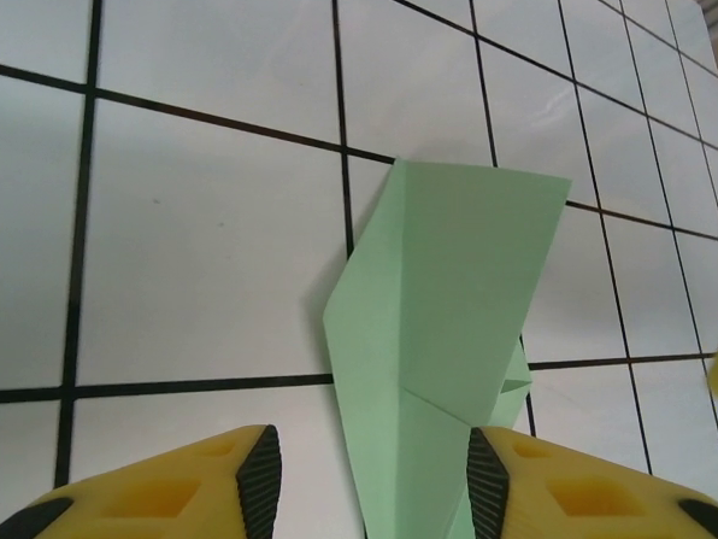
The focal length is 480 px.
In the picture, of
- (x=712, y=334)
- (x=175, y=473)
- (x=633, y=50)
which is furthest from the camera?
(x=633, y=50)

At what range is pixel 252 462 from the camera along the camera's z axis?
8.3 cm

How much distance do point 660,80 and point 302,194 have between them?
0.408 meters

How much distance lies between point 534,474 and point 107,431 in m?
0.126

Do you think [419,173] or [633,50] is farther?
[633,50]

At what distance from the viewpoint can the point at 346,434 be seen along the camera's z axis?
0.596 feet

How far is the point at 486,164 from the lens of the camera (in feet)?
0.872

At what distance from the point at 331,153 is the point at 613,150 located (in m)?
0.248

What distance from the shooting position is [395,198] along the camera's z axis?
0.737ft

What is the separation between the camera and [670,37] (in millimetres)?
471

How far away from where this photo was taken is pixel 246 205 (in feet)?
0.603

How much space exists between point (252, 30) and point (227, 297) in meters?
0.117

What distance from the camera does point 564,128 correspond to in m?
0.320

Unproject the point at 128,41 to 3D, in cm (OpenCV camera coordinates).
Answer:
(-8.4, -8.3, 17.5)

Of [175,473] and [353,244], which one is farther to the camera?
[353,244]

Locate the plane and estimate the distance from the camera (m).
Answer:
[443,308], 0.204 m

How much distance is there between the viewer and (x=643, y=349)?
1.008 ft

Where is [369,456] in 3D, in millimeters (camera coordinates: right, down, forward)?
(4, 73, 185)
